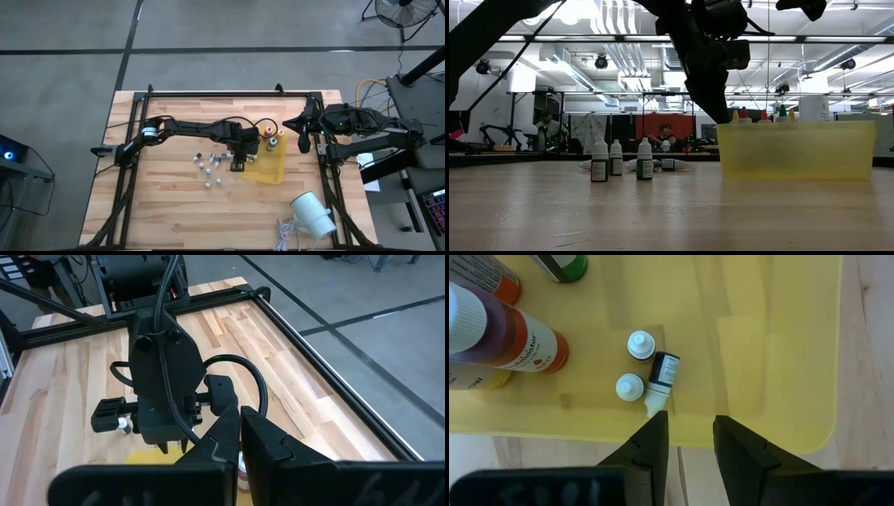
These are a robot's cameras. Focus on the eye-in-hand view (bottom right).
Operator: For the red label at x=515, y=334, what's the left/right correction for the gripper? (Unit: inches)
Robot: 3.5 left
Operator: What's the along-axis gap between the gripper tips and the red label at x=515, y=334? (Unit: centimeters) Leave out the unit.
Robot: 1.4
